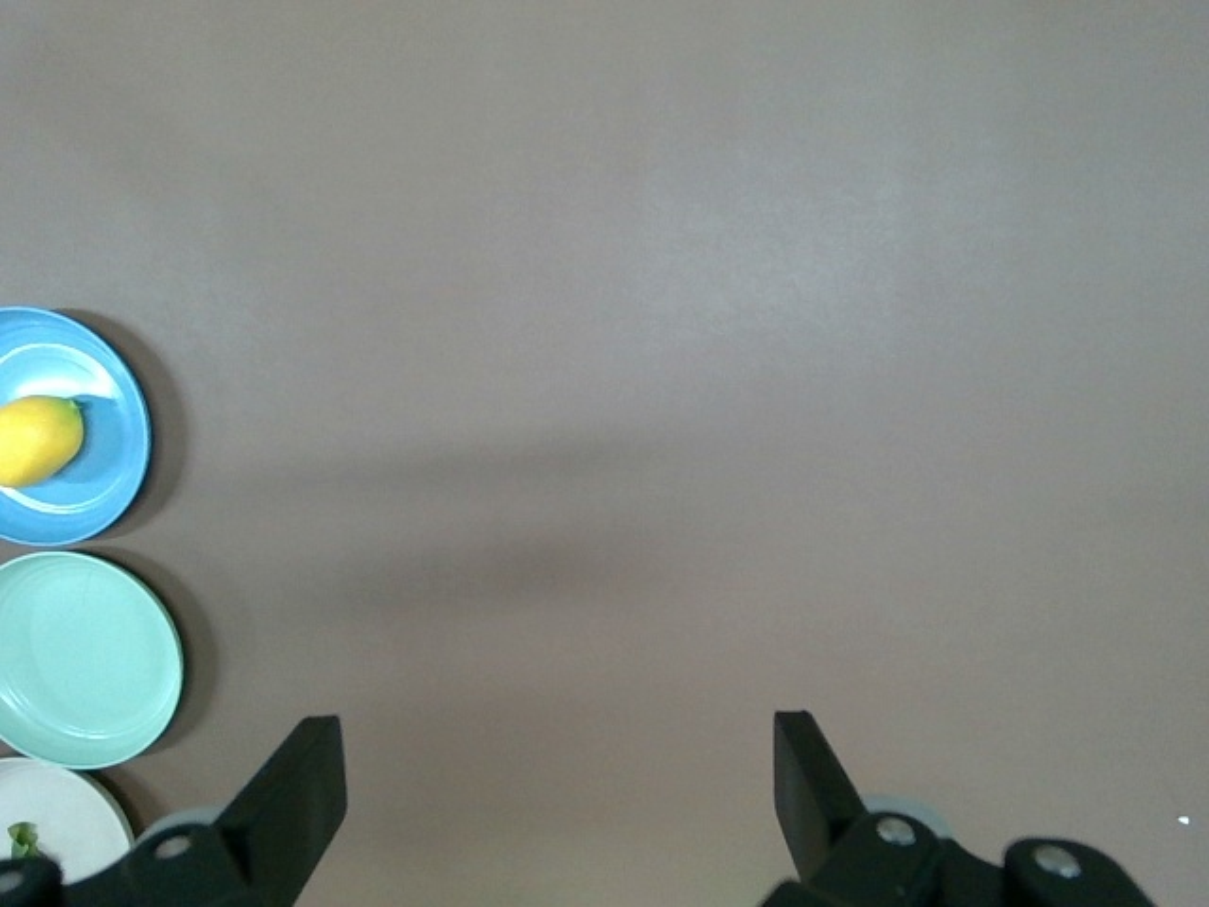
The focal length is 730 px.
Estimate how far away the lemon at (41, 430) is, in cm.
58.4
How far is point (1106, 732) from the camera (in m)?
0.61
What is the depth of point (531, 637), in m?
0.62
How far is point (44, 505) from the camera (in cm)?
62.6
